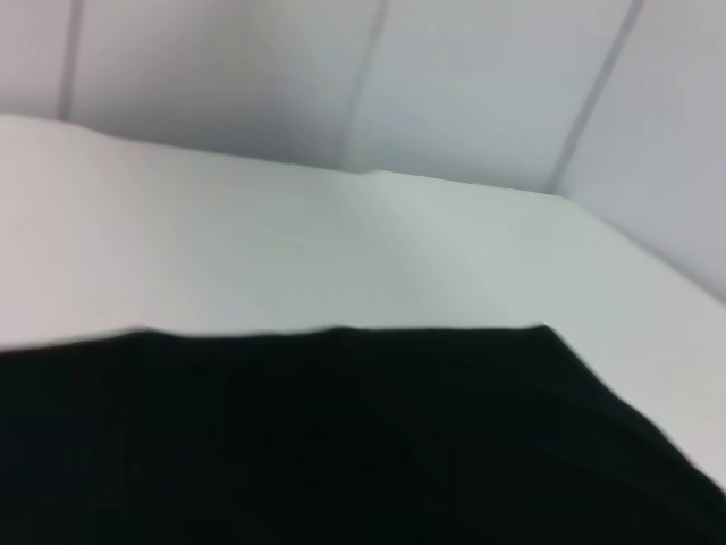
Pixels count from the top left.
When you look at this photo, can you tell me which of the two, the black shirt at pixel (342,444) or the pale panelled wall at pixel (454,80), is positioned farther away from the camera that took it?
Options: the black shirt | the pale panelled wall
the pale panelled wall
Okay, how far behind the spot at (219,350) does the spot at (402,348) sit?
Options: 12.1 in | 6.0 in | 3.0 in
3.0 in
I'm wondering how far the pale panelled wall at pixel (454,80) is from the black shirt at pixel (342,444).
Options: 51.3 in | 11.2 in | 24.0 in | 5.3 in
24.0 in
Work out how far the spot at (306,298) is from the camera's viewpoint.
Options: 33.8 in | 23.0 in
23.0 in
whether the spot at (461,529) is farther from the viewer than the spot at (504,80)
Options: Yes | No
No
